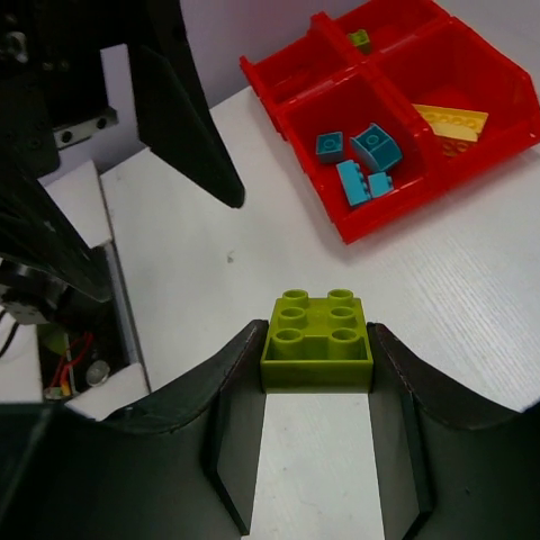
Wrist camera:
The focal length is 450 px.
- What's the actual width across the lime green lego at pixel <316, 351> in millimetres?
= 29
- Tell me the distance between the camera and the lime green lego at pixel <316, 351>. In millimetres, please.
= 129
